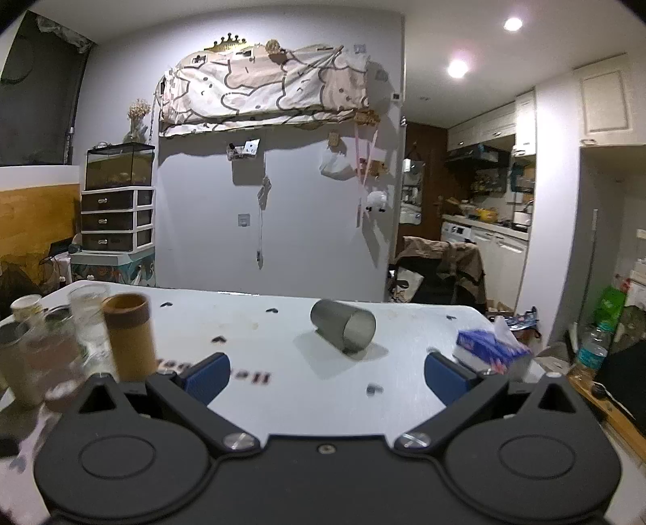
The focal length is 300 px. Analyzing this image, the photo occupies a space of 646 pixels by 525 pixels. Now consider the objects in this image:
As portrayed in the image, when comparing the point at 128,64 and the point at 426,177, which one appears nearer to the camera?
the point at 128,64

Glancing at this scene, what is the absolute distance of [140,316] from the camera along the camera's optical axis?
32.1cm

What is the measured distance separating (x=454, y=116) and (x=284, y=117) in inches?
87.76

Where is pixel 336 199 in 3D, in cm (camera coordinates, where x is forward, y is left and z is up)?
(125.0, -2.5, 34.8)

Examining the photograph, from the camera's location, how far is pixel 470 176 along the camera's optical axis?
3.16m

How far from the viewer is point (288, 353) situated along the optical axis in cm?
48.0

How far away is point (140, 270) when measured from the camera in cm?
116.9

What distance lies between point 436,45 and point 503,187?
5.847 ft

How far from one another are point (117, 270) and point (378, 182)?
45.39 inches

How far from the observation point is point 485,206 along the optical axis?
295.9 centimetres

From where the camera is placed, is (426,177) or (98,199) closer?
(98,199)

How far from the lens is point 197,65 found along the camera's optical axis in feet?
3.39

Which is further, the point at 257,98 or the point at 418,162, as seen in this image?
the point at 418,162

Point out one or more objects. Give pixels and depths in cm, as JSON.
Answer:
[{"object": "blue tissue pack", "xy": [490, 350], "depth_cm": 40.5}, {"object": "grey frosted cup", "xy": [343, 325], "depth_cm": 47.8}, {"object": "white table", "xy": [282, 387], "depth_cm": 39.1}]

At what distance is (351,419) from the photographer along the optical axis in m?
0.34

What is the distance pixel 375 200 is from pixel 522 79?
58.17 inches

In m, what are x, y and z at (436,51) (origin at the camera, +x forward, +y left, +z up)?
(1.341, -0.638, 1.389)

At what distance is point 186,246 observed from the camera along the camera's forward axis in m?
1.29
